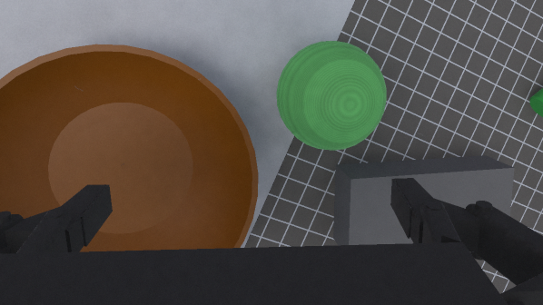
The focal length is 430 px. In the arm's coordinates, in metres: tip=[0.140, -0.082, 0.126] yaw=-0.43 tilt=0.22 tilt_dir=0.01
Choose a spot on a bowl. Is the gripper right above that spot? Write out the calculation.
Bowl: pixel (129, 145)
Going straight down, the gripper lands at: (233, 144)
Offset right in the picture ≈ -0.053 m
Offset up in the picture ≈ -0.002 m
Picture right, in the arm's axes = (cos(yaw), sin(yaw)) = (cos(-0.43), sin(-0.43)) = (0.909, -0.417)
Picture up, in the arm's axes = (-sin(yaw), cos(yaw)) = (0.417, 0.909)
Move = offset right × picture right + offset up × picture up = -0.053 × (0.909, -0.417) + (-0.002) × (0.417, 0.909) = (-0.049, 0.020) m
Target = tip + move = (0.140, -0.082) + (-0.049, 0.020) = (0.091, -0.062) m
Length of the move = √((-0.049)² + 0.020²) = 0.053 m
Lined up (within 0.02 m)? 0.053 ≥ 0.02, so no
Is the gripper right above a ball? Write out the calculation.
Ball: pixel (331, 95)
Going straight down, the gripper lands at: (233, 144)
Offset right in the picture ≈ 0.043 m
Offset up in the picture ≈ 0.028 m
Picture right, in the arm's axes = (cos(yaw), sin(yaw)) = (cos(-0.43), sin(-0.43)) = (0.909, -0.417)
Picture up, in the arm's axes = (-sin(yaw), cos(yaw)) = (0.417, 0.909)
Move = offset right × picture right + offset up × picture up = 0.043 × (0.909, -0.417) + 0.028 × (0.417, 0.909) = (0.051, 0.008) m
Target = tip + move = (0.140, -0.082) + (0.051, 0.008) = (0.191, -0.074) m
Length of the move = √(0.051² + 0.008²) = 0.052 m
Lined up (within 0.02 m)? 0.052 ≥ 0.02, so no
